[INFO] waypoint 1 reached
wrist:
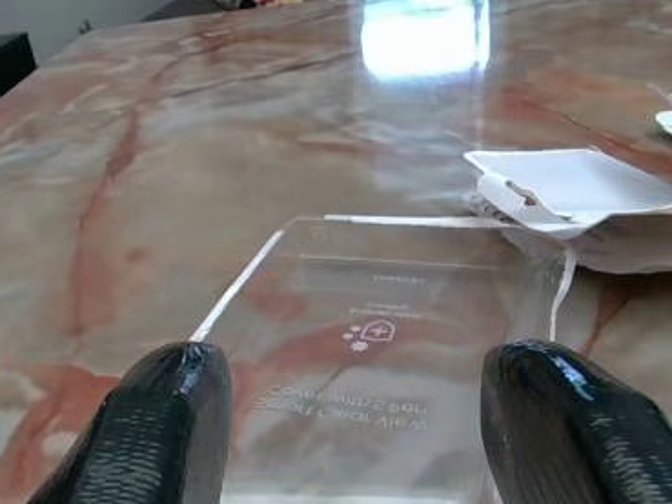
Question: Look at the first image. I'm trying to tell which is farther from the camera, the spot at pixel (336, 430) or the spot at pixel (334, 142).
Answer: The spot at pixel (334, 142).

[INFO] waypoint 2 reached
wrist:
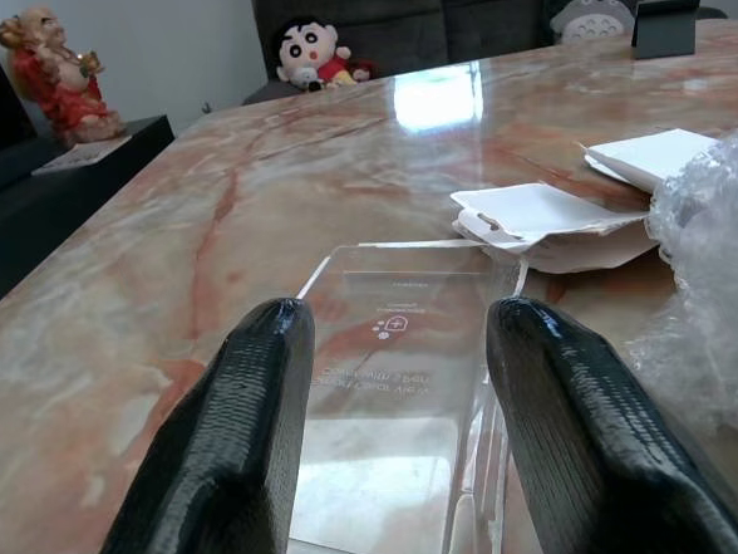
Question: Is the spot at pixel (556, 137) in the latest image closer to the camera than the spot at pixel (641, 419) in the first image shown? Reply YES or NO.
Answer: NO.

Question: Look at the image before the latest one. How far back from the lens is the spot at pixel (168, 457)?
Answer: 0.066 m.

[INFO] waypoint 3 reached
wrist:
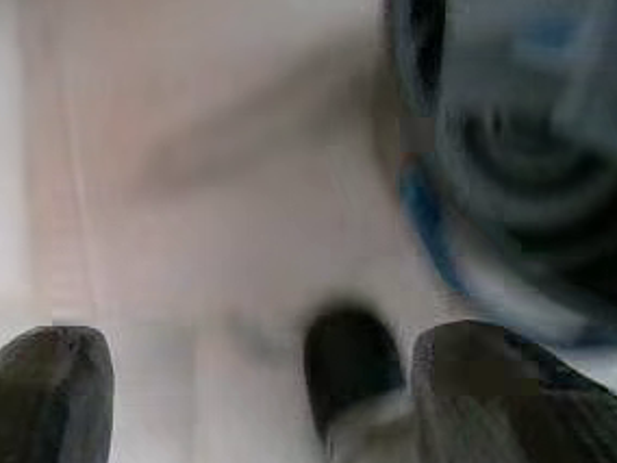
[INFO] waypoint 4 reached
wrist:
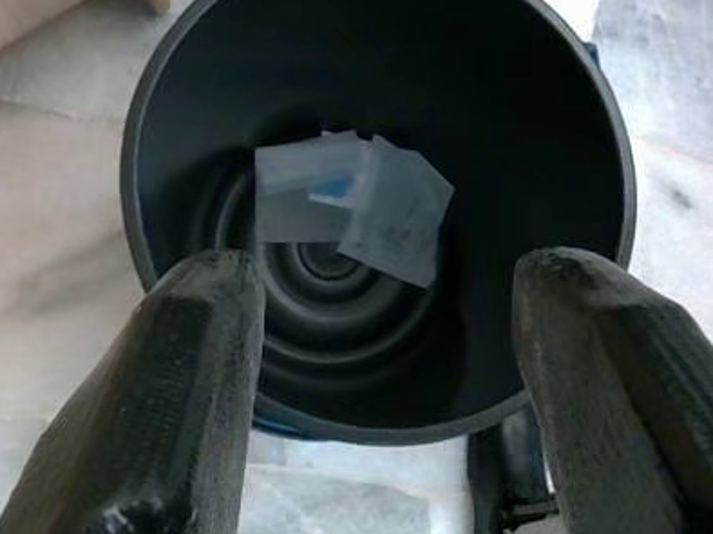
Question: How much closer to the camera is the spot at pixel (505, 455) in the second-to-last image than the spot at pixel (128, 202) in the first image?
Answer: 0.297 m.

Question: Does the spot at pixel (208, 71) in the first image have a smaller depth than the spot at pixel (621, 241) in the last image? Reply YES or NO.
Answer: NO.

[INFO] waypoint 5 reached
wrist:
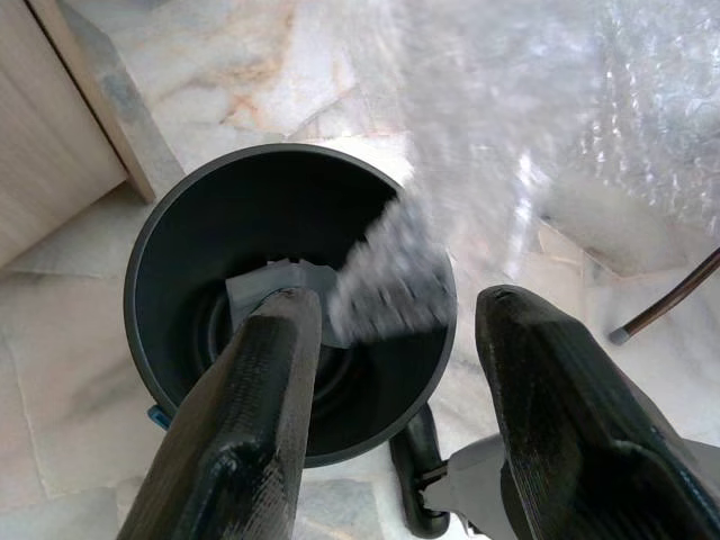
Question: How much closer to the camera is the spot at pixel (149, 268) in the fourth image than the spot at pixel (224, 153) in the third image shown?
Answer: 0.291 m.

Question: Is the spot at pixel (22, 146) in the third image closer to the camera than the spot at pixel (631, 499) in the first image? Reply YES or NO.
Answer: NO.

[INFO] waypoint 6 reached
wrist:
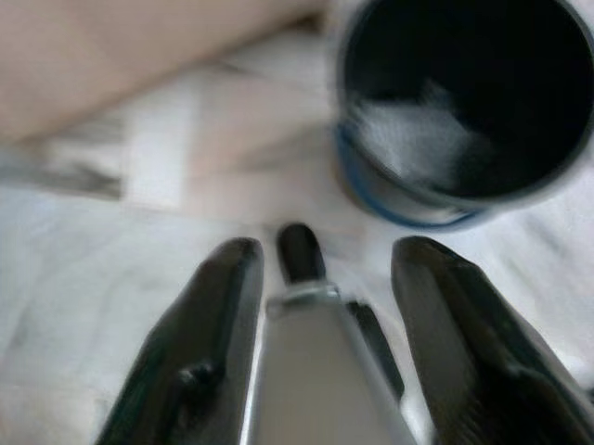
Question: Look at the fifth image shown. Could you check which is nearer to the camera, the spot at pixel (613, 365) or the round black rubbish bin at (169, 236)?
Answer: The spot at pixel (613, 365).

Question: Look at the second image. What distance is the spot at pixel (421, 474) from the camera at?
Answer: 0.169 m.

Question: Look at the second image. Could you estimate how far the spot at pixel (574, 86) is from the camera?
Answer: 0.585 m.

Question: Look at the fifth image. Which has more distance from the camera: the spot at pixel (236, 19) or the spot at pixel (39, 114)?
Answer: The spot at pixel (236, 19).

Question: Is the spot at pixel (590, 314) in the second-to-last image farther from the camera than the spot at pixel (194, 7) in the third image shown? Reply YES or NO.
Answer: YES.

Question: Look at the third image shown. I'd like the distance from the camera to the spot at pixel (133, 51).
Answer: 0.655 m.

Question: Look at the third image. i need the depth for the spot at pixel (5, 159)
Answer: 0.645 m.

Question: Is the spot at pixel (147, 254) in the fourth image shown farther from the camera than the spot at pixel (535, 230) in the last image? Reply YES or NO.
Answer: NO.

